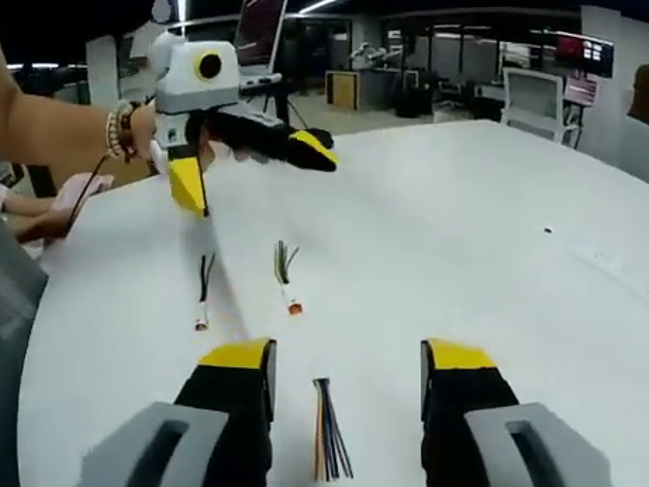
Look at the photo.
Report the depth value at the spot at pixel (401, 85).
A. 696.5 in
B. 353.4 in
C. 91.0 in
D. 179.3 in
D
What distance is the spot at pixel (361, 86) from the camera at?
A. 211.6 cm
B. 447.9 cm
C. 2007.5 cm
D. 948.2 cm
B
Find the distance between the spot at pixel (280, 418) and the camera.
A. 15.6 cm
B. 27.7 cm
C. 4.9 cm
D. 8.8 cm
A
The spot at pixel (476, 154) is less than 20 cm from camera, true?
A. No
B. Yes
A
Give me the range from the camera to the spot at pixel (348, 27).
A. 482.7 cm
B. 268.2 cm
A
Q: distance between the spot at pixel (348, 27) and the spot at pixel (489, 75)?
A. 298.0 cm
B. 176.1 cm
A
